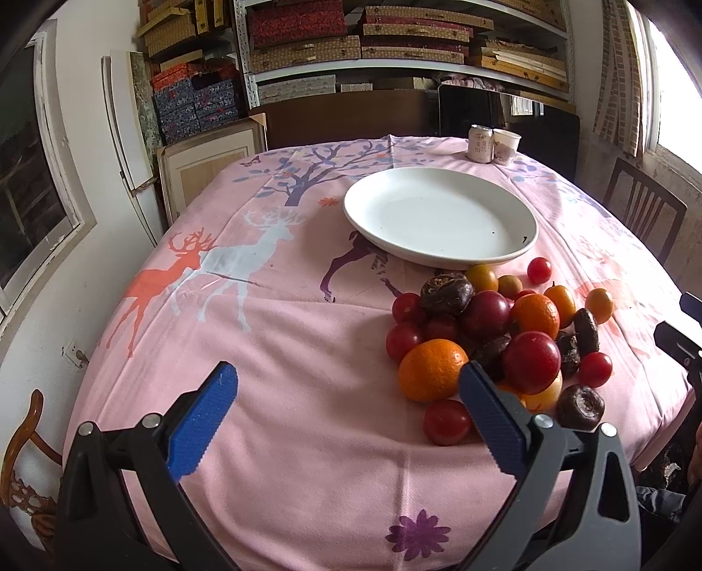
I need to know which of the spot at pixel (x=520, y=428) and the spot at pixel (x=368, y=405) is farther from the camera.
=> the spot at pixel (x=368, y=405)
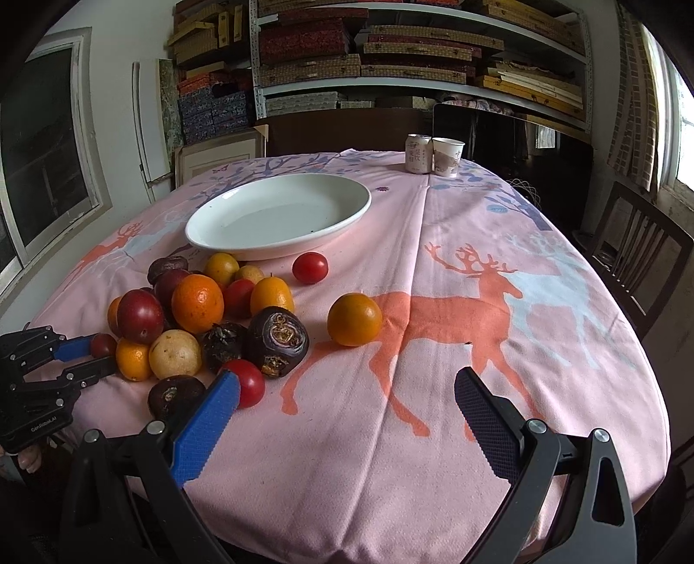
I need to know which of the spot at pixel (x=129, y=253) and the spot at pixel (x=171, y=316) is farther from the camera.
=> the spot at pixel (x=129, y=253)
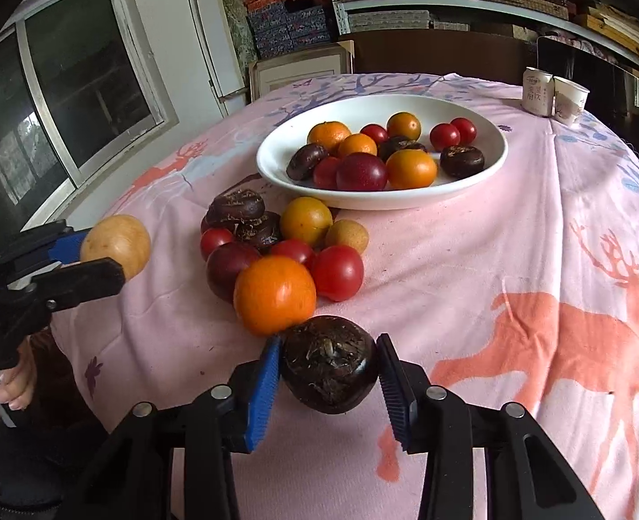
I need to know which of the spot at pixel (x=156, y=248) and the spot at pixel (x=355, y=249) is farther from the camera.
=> the spot at pixel (x=156, y=248)
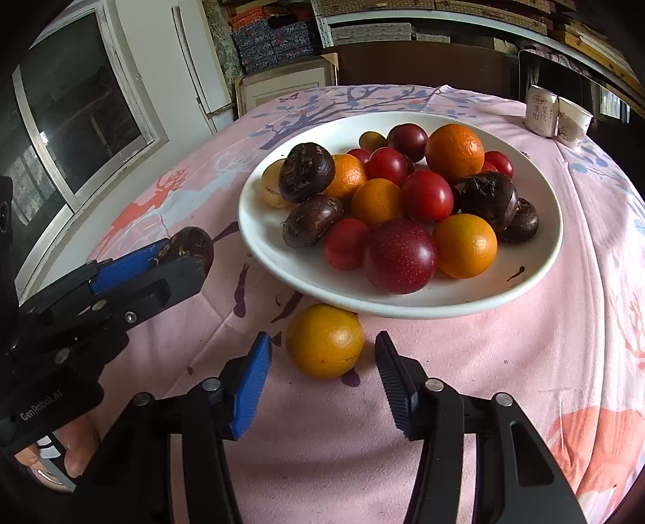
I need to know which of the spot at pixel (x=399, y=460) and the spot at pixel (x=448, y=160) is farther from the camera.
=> the spot at pixel (x=448, y=160)
